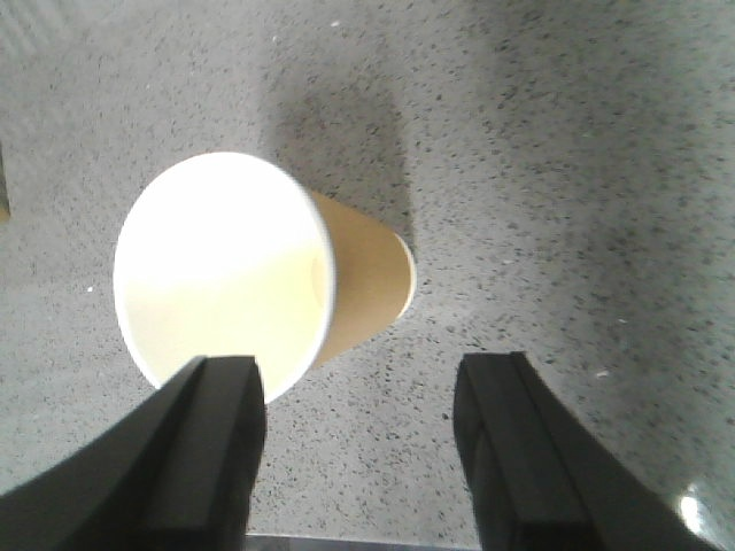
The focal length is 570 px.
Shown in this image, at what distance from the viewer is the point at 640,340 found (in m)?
0.249

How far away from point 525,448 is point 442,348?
0.680 feet

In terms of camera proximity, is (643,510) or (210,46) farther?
(210,46)

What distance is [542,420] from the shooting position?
8.5 cm

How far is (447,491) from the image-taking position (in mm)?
280

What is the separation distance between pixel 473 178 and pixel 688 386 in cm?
13.0

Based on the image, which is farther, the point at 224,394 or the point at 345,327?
the point at 345,327

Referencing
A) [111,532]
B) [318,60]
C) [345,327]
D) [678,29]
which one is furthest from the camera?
[318,60]

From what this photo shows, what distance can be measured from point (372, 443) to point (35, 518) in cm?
25.2

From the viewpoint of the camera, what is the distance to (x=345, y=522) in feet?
0.996

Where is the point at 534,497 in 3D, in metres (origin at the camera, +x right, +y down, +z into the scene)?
(0.022, 0.030, 0.070)

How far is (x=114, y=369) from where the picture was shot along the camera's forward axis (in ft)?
1.257

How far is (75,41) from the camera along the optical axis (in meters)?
0.410

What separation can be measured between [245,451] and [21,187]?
411mm

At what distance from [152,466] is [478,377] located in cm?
5.3

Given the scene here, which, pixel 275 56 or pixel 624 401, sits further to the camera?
pixel 275 56

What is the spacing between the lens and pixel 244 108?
34.4cm

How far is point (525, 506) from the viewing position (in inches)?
2.70

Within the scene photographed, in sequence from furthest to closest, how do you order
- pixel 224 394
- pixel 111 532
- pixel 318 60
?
1. pixel 318 60
2. pixel 224 394
3. pixel 111 532

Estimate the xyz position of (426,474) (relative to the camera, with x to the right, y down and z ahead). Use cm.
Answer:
(3.7, 11.0, 28.5)

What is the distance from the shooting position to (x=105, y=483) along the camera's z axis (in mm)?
66

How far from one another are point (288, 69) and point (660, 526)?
31.0 cm

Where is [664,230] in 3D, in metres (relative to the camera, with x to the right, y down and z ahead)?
(0.134, -0.010, 0.247)
